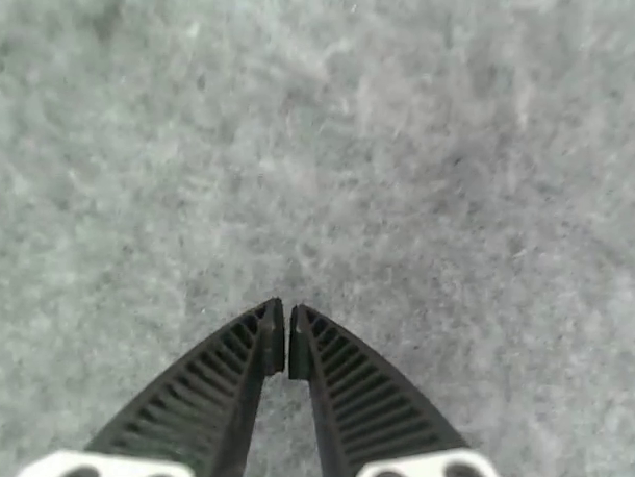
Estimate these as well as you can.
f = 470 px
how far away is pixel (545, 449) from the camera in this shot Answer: 143 millimetres
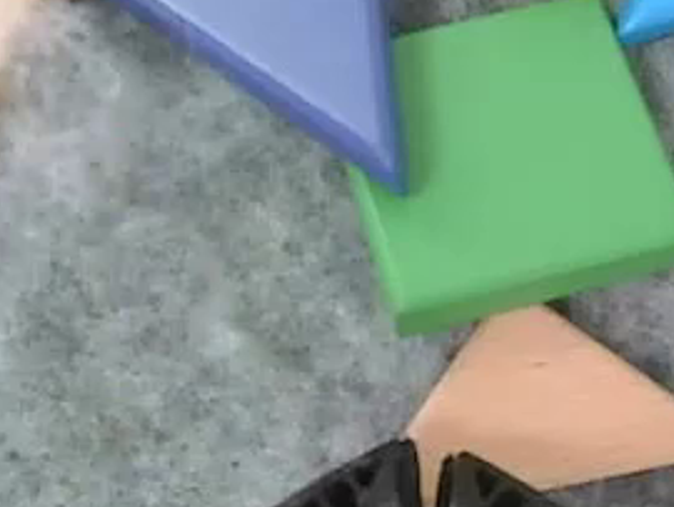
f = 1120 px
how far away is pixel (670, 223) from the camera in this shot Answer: 121 millimetres
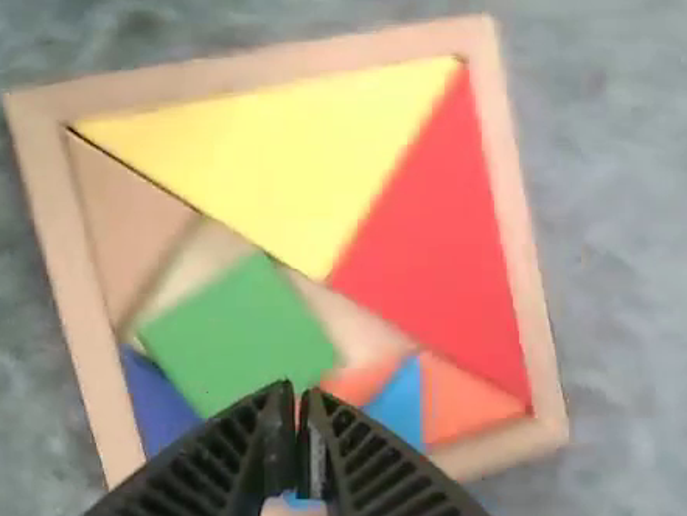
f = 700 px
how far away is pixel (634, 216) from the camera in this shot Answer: 207 millimetres
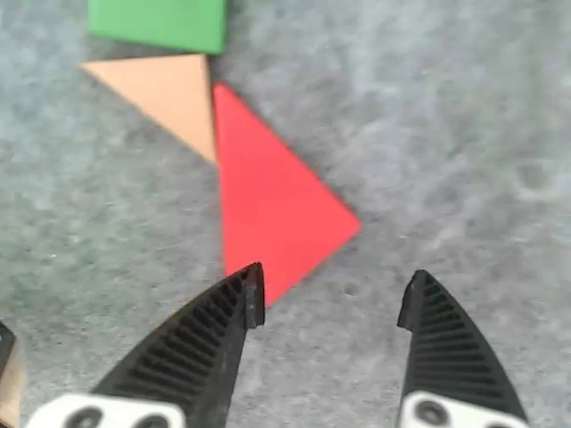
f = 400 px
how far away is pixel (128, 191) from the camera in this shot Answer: 137 millimetres
